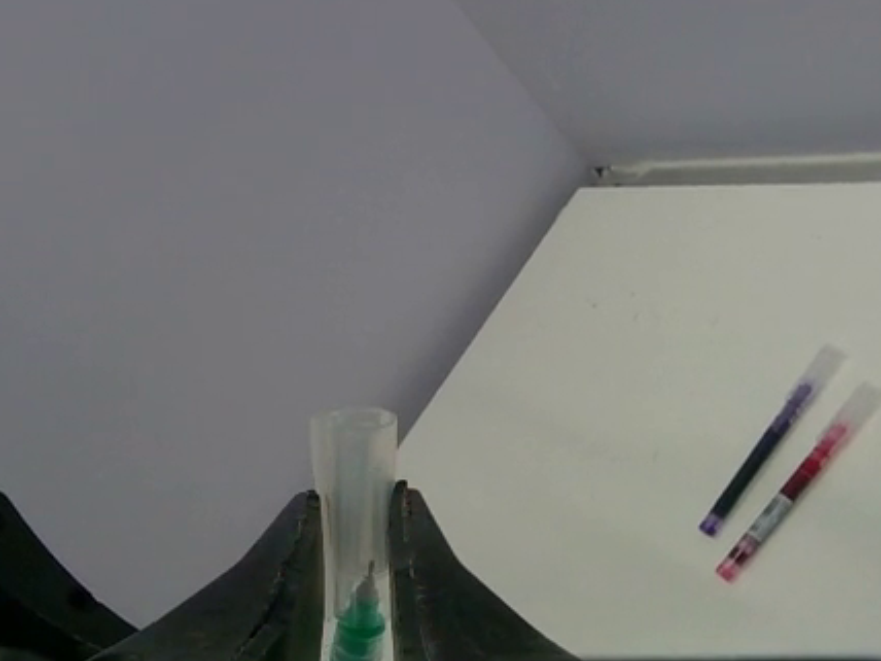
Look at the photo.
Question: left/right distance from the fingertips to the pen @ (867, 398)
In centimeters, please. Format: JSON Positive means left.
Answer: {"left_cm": -28.4}

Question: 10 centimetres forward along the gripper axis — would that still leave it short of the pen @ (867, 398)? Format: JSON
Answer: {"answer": true}

